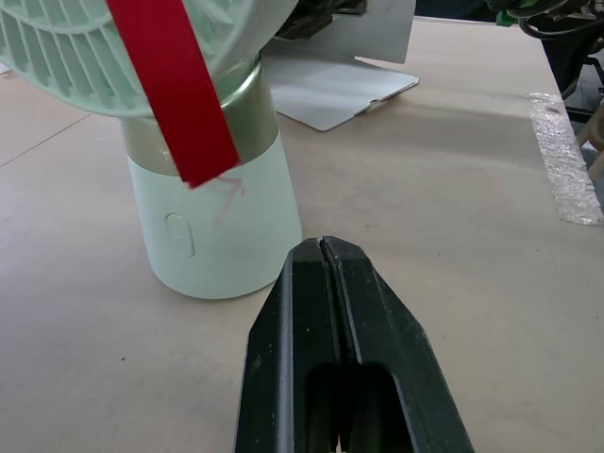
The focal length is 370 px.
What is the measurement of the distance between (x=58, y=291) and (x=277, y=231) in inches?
4.05

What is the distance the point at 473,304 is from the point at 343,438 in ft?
0.417

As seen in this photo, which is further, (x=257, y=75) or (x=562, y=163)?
(x=562, y=163)

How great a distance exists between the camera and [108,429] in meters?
0.124

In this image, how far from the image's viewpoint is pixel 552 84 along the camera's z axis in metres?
0.373

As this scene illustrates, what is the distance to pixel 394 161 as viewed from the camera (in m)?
0.261

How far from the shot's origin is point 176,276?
0.165 meters

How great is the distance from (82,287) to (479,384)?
6.83 inches

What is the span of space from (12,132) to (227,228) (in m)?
0.236

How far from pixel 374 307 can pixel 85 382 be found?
125 mm

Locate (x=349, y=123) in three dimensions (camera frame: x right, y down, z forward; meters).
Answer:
(0.037, -0.083, 0.304)

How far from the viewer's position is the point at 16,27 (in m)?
0.108

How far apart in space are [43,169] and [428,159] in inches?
10.30

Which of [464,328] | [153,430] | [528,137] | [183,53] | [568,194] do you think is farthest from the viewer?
[528,137]

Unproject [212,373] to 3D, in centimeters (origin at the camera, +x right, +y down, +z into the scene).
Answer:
(-3.5, 5.7, 14.1)

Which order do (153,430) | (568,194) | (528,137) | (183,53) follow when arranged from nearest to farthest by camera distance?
(183,53), (153,430), (568,194), (528,137)

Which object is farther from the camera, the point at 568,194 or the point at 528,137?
the point at 528,137

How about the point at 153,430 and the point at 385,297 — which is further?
the point at 153,430

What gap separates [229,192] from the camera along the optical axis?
14.8 centimetres

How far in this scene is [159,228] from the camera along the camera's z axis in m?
0.156

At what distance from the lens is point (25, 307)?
0.521 ft

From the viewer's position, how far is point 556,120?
315 mm

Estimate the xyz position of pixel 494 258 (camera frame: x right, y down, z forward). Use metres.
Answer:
(0.099, 0.017, 0.192)
